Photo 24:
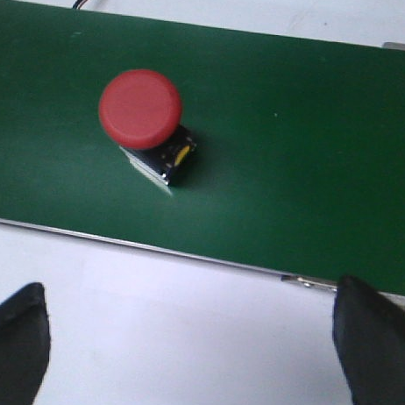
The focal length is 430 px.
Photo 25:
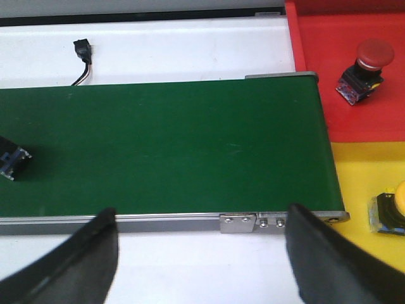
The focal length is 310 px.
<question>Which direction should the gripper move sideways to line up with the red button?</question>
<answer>Right</answer>
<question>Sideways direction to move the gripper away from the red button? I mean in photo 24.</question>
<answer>Right</answer>
